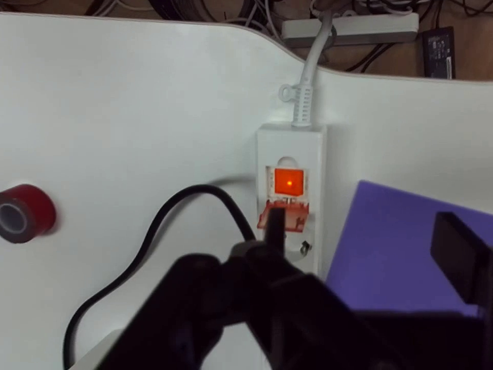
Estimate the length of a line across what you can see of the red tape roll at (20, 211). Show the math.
Physical span ≈ 4.8 cm
Edge pixels: (9, 189), (33, 237)
Span in pixels = √((33 - 9)² + (237 - 189)²) = 54 px
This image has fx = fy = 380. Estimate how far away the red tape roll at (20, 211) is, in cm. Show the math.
Distance = focal length · physical span / span in pixels = 380 · 4.8 / 54 = 33.8 cm
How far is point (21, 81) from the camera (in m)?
0.318
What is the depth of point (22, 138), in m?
0.337
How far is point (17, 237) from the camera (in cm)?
34.6
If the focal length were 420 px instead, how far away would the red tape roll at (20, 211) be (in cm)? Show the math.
Distance = focal length · physical span / span in pixels = 420 · 4.8 / 54 = 37.3 cm
